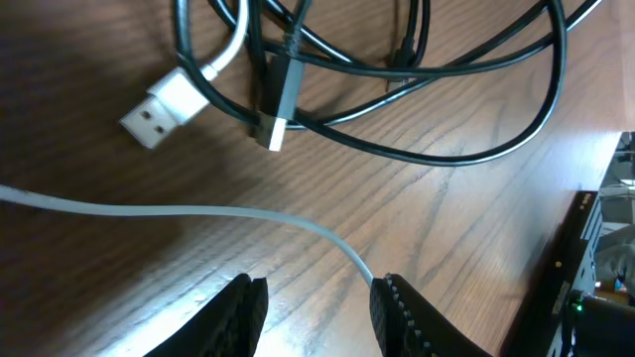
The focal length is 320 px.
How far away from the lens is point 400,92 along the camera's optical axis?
0.156 m

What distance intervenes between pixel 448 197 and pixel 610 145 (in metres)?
0.561

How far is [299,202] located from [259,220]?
20 mm

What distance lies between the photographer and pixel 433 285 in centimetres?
21.4

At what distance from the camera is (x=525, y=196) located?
315 millimetres

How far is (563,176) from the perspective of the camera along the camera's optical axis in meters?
0.395

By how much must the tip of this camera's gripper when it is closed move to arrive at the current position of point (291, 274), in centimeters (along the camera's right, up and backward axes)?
(-1.2, -0.8, -4.5)

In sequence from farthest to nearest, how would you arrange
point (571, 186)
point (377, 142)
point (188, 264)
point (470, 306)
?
point (571, 186), point (470, 306), point (377, 142), point (188, 264)

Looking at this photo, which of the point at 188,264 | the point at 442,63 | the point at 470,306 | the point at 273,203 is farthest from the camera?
the point at 470,306

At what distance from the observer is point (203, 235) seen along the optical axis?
0.380ft

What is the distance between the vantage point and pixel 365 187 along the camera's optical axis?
0.169 metres

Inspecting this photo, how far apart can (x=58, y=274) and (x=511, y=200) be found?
322 mm

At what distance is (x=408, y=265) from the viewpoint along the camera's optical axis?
0.640 feet

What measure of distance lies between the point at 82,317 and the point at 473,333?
0.864ft

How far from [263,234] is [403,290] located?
6.6 cm

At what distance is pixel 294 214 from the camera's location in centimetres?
14.1

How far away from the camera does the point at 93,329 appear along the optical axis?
96 mm

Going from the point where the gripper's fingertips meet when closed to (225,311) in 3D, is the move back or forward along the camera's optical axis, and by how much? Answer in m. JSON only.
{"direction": "back", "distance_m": 0.023}

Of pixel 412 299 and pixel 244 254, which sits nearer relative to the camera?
pixel 412 299

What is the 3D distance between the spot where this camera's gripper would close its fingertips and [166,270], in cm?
5.3

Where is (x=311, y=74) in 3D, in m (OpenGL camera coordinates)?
(-0.004, 0.047, -0.145)

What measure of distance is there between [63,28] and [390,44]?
0.146 meters

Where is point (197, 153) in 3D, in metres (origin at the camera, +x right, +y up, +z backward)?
(-0.043, 0.009, -0.114)

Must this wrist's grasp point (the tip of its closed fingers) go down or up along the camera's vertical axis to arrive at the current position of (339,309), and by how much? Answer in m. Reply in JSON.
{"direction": "down", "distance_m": 0.032}

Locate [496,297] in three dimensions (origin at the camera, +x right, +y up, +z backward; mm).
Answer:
(154, -103, -280)

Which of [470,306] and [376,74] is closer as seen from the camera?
[376,74]

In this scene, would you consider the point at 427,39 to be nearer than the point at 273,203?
No
